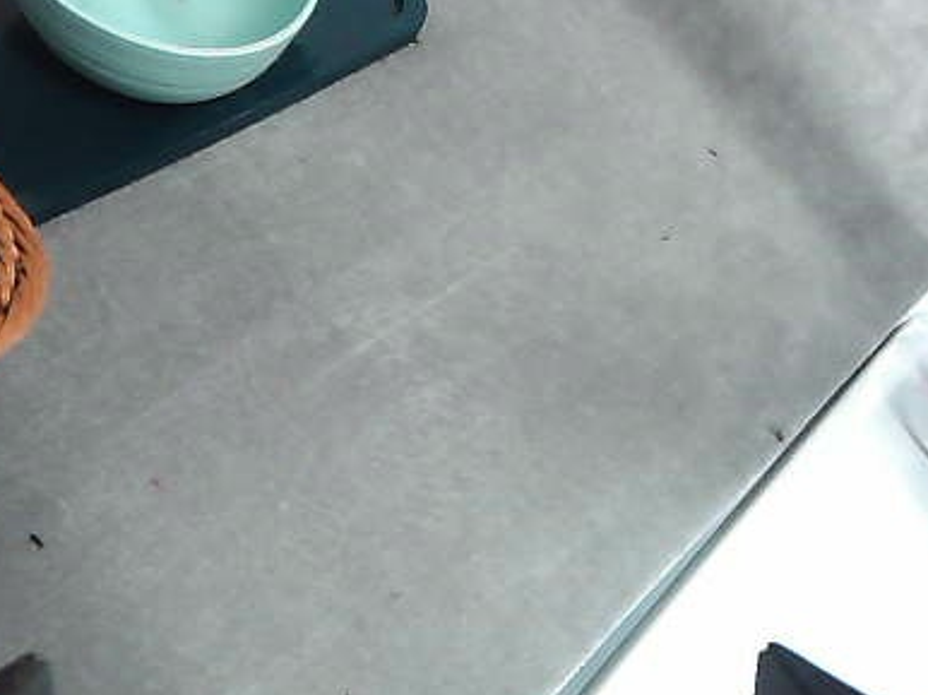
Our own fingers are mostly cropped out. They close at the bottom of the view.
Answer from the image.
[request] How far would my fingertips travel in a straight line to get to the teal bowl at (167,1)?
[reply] approx. 409 mm
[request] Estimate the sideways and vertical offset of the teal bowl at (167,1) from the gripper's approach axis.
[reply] left by 103 mm / up by 74 mm
